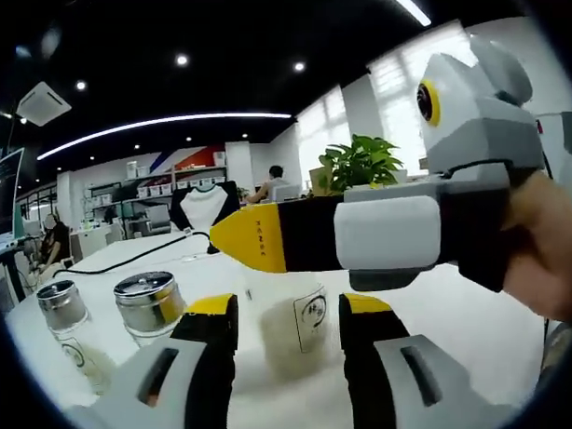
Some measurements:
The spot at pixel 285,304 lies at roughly 10.2 centimeters from the camera.
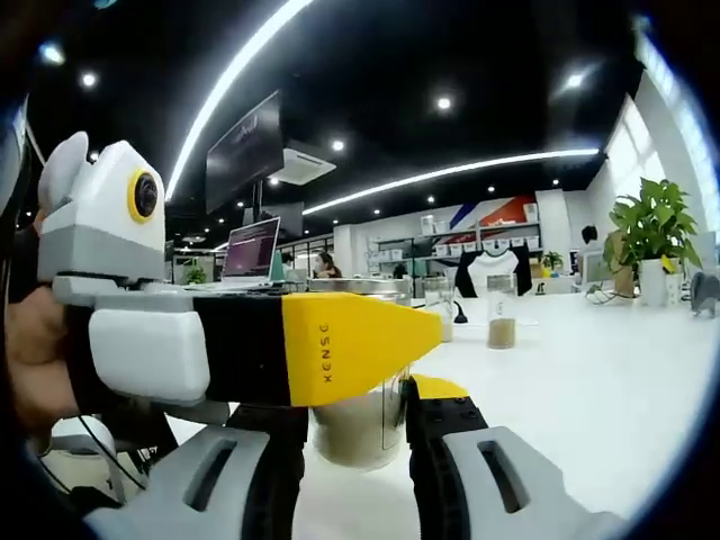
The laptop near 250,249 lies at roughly 87.3 centimeters from the camera.
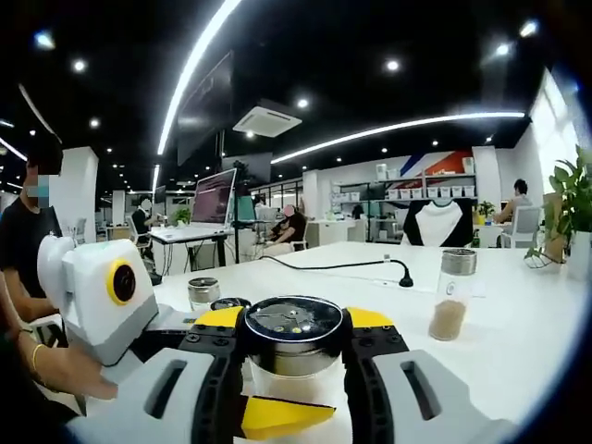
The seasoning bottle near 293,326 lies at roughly 8.8 centimeters from the camera.
